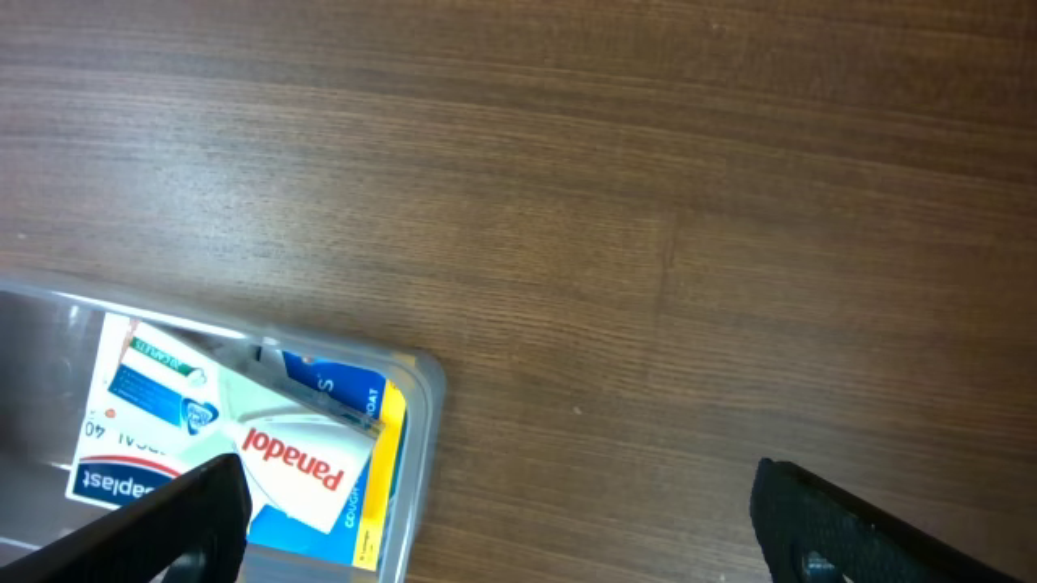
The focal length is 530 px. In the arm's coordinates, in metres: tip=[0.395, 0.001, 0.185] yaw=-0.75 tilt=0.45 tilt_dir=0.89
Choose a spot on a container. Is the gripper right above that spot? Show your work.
Container: at (55, 305)
Going straight down, the gripper lands at: (526, 359)
Gap right in the picture ≈ -0.280 m
Gap up in the picture ≈ 0.028 m
Picture right, in the arm's axes = (cos(yaw), sin(yaw)) = (cos(-0.75), sin(-0.75)) = (0.732, -0.682)
Picture up, in the arm's axes = (-sin(yaw), cos(yaw)) = (0.682, 0.732)
Move = gap right × picture right + gap up × picture up = -0.280 × (0.732, -0.682) + 0.028 × (0.682, 0.732) = (-0.186, 0.211) m
New position = tip + move = (0.395, 0.001) + (-0.186, 0.211) = (0.209, 0.212) m
Distance to move = √((-0.186)² + 0.211²) = 0.281 m
Lined up (within 0.02 m)? 0.281 ≥ 0.02, so no
